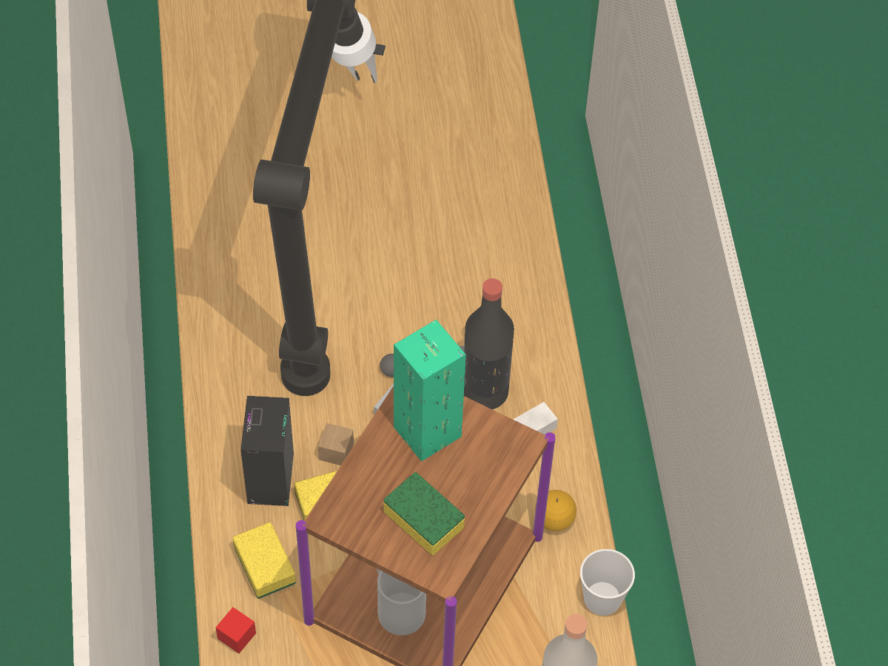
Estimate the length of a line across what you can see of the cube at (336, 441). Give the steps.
Real span ≈ 6.0 cm
Edge pixels: (331, 463), (340, 426)
Span in pixels = √((340 - 331)² + (463 - 426)²) = 38 px
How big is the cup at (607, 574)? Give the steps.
Real span ≈ 9.8 cm
Edge pixels: (607, 549), (607, 614)
Span in pixels = 614 - 549 = 65 px
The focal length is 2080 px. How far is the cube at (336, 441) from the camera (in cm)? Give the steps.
Depth = focal length · real span / span in pixels = 2080 · 6.0 / 38 = 328.4 cm
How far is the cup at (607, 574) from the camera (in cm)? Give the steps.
Depth = focal length · real span / span in pixels = 2080 · 9.8 / 65 = 313.6 cm
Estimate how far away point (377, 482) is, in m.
2.925
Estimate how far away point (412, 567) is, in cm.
285.4
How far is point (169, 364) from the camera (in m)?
4.324
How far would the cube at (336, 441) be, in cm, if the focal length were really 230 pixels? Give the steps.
Depth = focal length · real span / span in pixels = 230 · 6.0 / 38 = 36.3 cm
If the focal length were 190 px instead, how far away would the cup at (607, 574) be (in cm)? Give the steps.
Depth = focal length · real span / span in pixels = 190 · 9.8 / 65 = 28.6 cm
